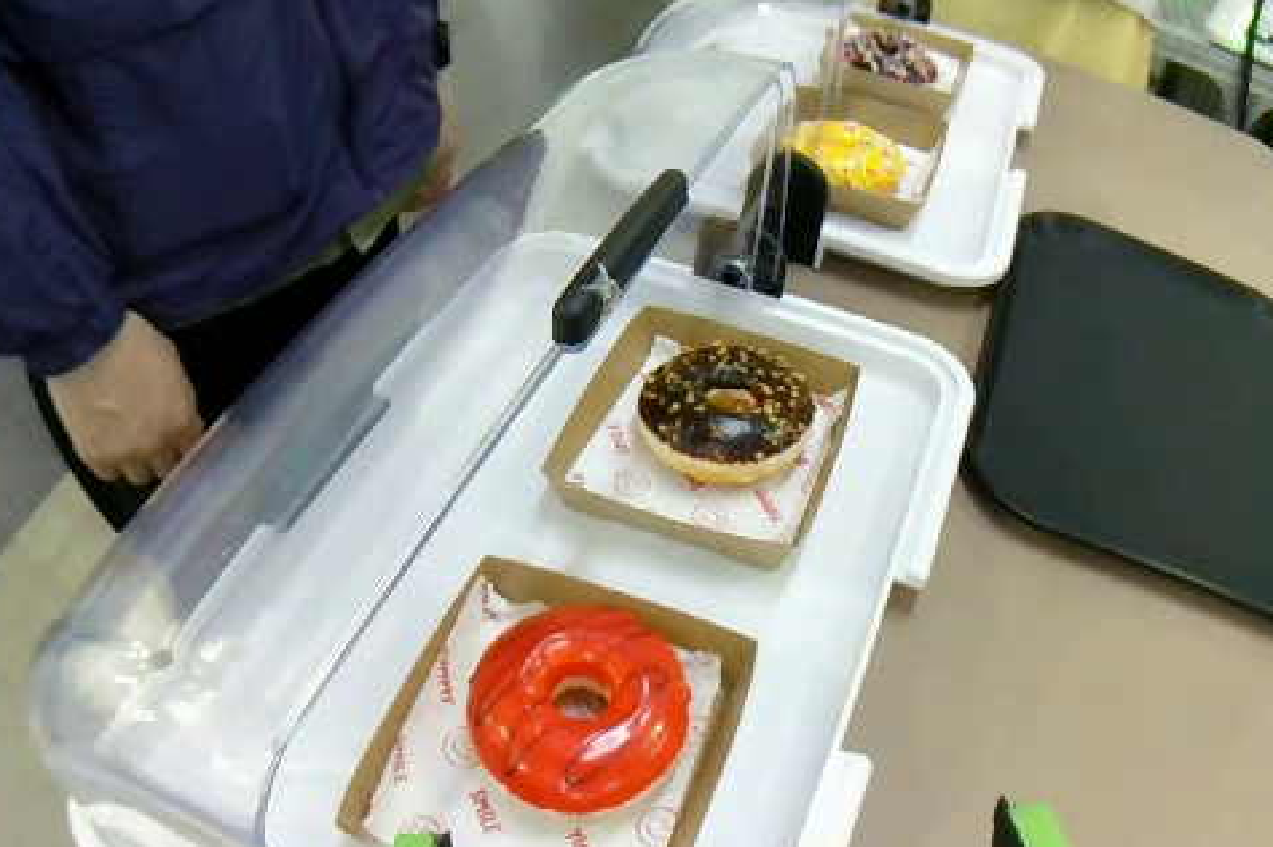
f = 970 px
Could you tell me whether the red donut would fit into a gap 200 mm wide?
yep
Okay, the red donut versus the shallow brown cardboard tray at pixel 518,580: which one's closer to the camera?
Looks like the red donut.
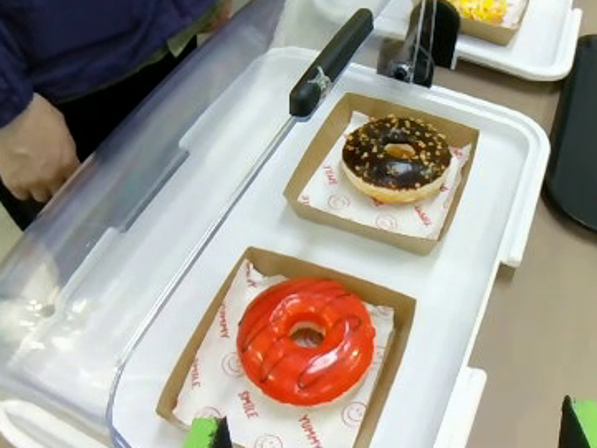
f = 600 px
Okay, the red donut versus the shallow brown cardboard tray at pixel 458,134: which one's closer to the camera?
Looks like the red donut.
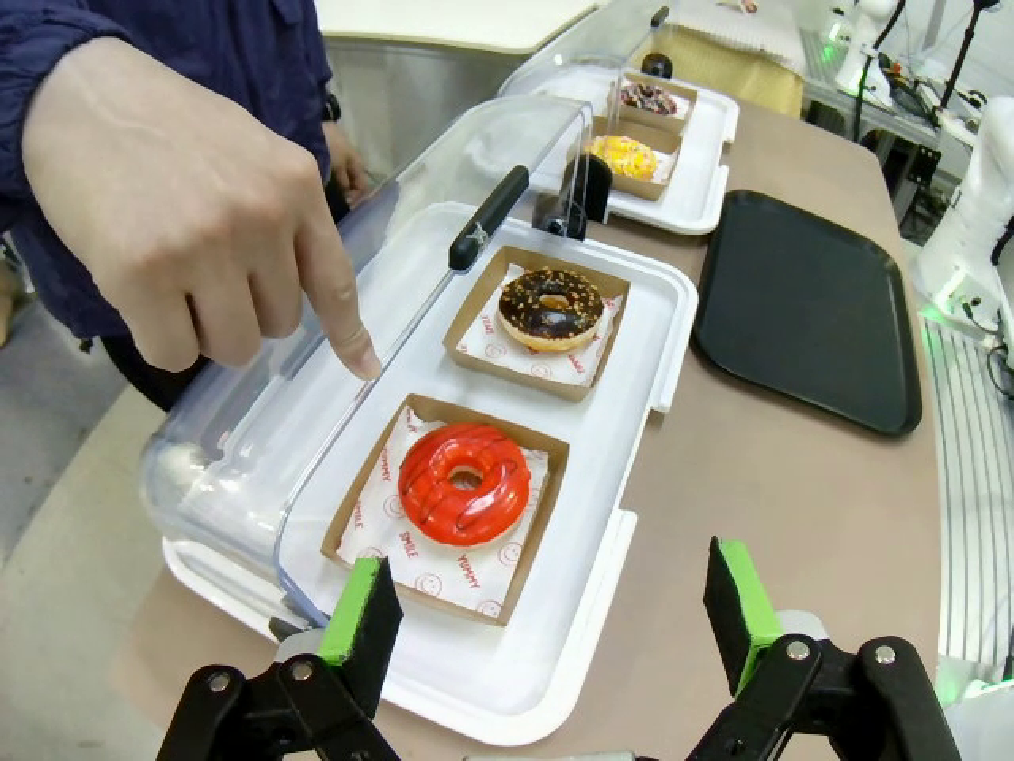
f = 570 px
Okay, the red donut versus the shallow brown cardboard tray at pixel 610,286: which one's closer to the camera?
Looks like the red donut.
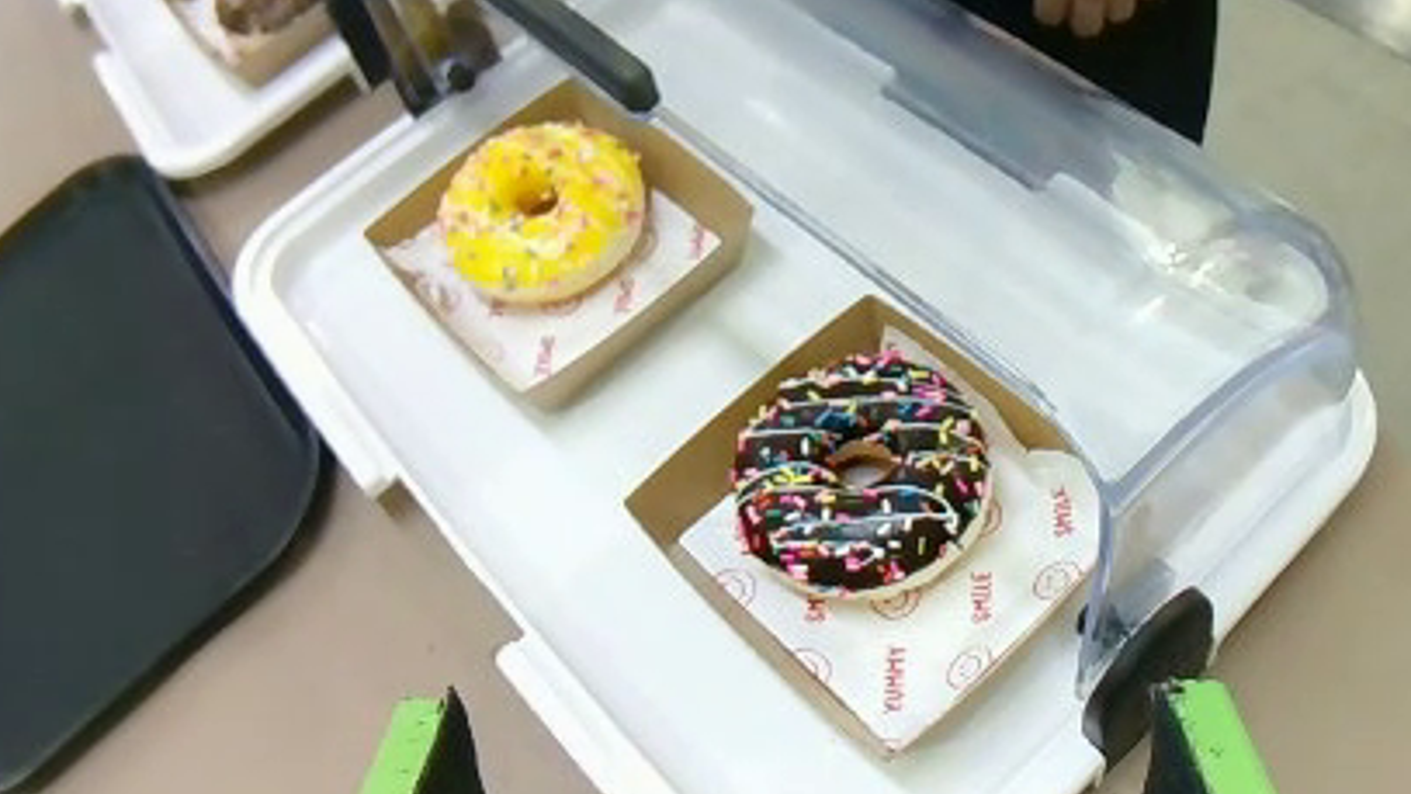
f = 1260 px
Okay, the sprinkled donut at pixel 878,407 versus the large black plastic tray at pixel 78,452: which one's closer to the camera?
Looks like the sprinkled donut.
